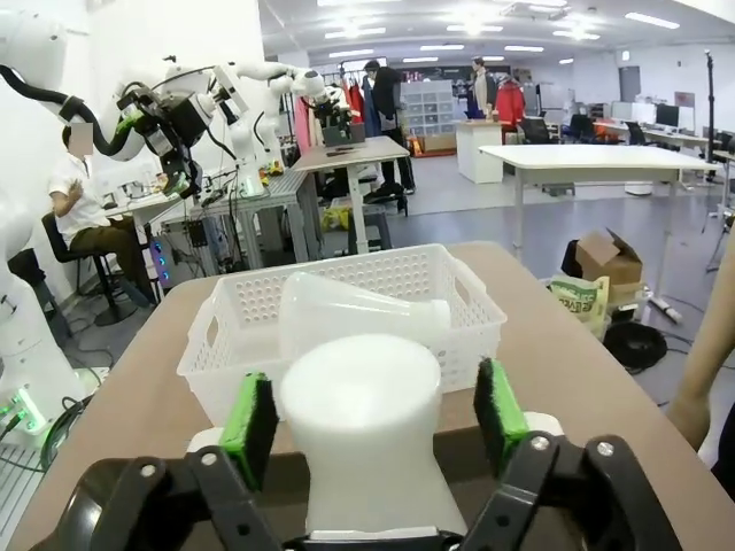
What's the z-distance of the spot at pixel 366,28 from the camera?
roughly 5.3 m
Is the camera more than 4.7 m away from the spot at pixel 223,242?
no
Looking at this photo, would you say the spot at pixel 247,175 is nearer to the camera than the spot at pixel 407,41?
yes
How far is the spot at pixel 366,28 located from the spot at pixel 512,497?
roughly 6.5 m
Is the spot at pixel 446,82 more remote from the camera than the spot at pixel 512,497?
yes
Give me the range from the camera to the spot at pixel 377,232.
roughly 3.0 m
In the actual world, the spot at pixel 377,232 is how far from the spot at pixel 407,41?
roughly 4.3 m
